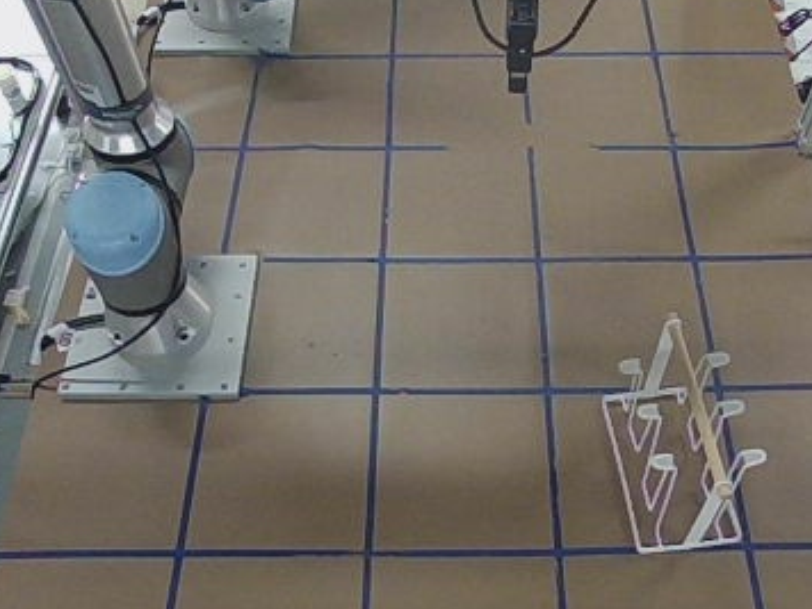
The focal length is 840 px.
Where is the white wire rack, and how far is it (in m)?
(680, 471), 1.117 m
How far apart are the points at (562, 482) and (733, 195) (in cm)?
59.8
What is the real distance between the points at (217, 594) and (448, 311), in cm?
51.9
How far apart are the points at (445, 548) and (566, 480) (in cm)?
18.6
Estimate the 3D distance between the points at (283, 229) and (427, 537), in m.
0.570
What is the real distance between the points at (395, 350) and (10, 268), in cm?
154.8
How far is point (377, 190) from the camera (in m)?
1.369
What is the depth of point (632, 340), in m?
1.219
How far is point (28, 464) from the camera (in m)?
1.126
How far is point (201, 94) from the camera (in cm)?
147.5
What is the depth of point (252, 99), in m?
1.488
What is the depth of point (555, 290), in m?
1.261
